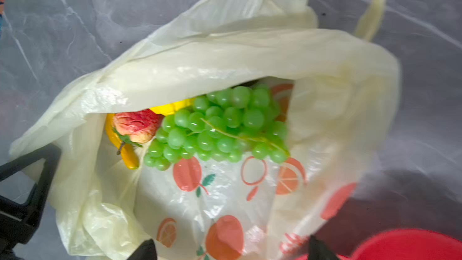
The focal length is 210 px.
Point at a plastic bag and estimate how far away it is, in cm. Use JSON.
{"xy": [228, 227], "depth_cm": 23.6}
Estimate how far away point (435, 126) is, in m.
0.184
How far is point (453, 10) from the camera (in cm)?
18.4
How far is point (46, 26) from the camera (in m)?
0.372
